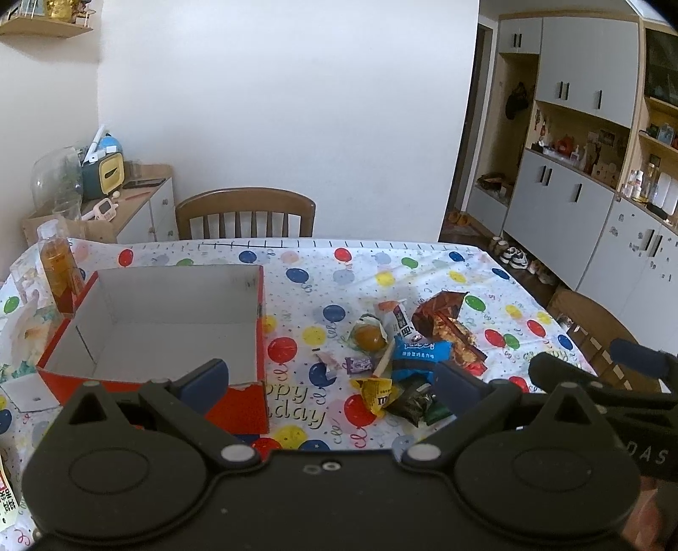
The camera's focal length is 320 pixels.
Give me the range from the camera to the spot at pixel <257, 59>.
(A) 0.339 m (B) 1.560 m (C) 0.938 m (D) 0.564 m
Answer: (C)
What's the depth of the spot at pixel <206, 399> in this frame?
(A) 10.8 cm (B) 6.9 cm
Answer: (A)
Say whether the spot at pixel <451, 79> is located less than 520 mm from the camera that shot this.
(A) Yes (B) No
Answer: (B)
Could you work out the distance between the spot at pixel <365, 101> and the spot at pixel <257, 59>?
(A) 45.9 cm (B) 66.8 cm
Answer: (A)
